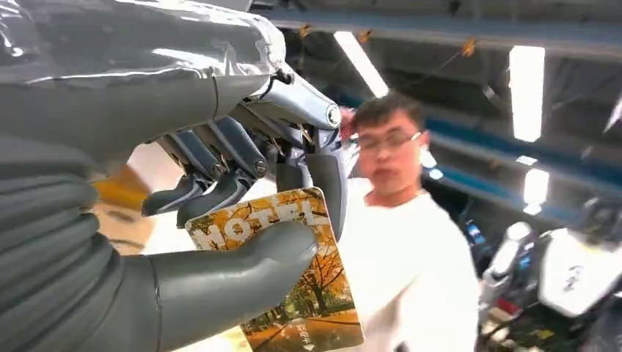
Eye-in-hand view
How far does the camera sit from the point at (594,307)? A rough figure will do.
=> About 142 cm from the camera.
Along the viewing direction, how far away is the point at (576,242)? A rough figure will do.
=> I'd say 151 cm.
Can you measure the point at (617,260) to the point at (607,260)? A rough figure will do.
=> Around 3 cm, point to point.
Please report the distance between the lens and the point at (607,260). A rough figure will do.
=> Maybe 142 cm.
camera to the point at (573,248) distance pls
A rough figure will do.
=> About 150 cm from the camera.
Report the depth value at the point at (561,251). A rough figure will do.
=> It's roughly 153 cm from the lens.
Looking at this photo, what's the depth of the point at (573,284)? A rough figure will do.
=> Estimated at 146 cm.
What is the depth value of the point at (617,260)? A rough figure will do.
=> It's 140 cm away.
